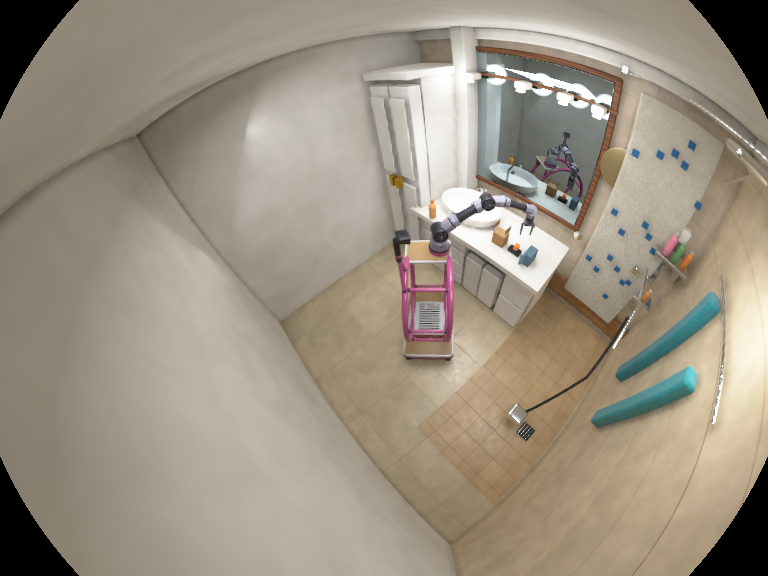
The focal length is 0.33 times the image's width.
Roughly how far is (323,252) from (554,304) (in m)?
2.862

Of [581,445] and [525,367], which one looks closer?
[581,445]

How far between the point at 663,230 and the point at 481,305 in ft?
6.907

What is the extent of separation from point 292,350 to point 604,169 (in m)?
3.496

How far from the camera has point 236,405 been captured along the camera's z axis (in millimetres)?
807

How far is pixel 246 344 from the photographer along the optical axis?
1405mm

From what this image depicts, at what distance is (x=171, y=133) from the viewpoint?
45.59 inches

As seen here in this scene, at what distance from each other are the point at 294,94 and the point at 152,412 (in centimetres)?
229.9

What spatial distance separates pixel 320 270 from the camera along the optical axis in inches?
120.32

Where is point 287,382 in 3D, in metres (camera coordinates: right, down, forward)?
(-0.706, 0.691, 1.670)

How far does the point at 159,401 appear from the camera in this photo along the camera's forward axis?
422mm

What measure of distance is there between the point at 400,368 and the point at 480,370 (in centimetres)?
82.1

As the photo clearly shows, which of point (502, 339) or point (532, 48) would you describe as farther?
point (502, 339)

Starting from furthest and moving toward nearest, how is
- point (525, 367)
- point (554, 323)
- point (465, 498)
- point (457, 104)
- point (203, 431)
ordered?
1. point (554, 323)
2. point (525, 367)
3. point (457, 104)
4. point (465, 498)
5. point (203, 431)

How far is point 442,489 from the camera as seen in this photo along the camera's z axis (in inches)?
67.61

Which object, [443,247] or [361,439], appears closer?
[443,247]

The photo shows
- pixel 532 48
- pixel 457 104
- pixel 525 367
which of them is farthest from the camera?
pixel 525 367

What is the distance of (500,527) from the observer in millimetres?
1117

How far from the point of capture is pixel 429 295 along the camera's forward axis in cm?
274.0

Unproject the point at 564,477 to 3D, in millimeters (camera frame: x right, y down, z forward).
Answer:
(1248, 1310, 1073)

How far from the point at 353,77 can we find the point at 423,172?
1.182 meters

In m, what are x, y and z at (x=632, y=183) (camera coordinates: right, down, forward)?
(1.852, -0.779, 1.108)

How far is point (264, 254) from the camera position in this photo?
2408 mm
